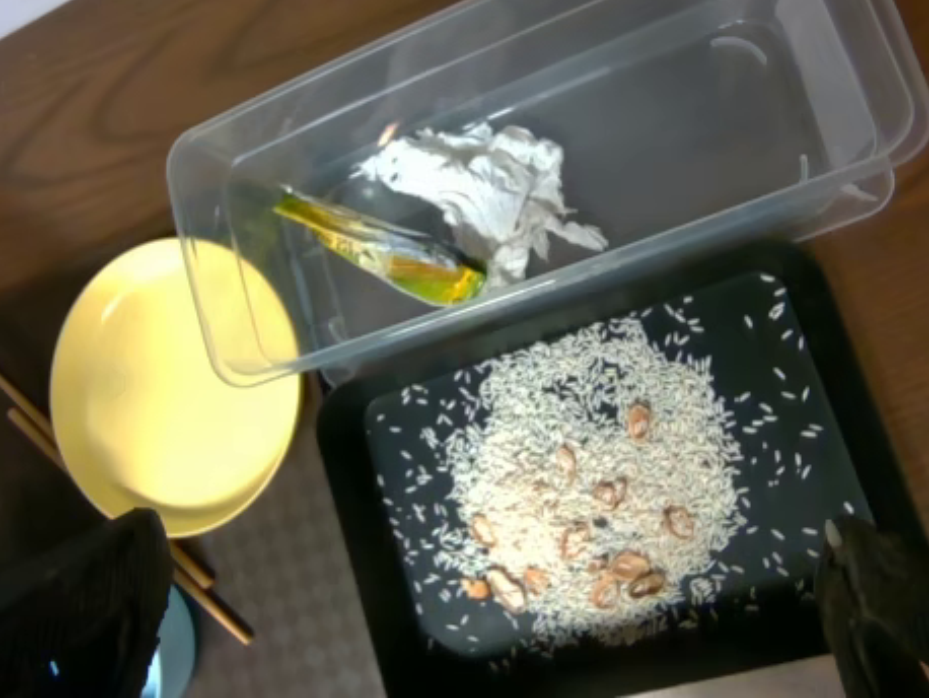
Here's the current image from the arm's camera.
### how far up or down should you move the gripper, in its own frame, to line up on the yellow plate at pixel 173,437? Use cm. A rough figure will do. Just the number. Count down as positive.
17

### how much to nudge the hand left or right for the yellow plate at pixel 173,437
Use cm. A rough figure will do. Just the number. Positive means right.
-21

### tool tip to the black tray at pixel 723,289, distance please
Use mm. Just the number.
288

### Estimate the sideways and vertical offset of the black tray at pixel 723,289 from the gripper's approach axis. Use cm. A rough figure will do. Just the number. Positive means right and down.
12, 5

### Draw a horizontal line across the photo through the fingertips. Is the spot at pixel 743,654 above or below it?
below

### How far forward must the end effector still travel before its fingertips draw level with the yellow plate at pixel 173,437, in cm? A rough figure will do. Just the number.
29

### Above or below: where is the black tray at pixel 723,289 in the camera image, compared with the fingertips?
above

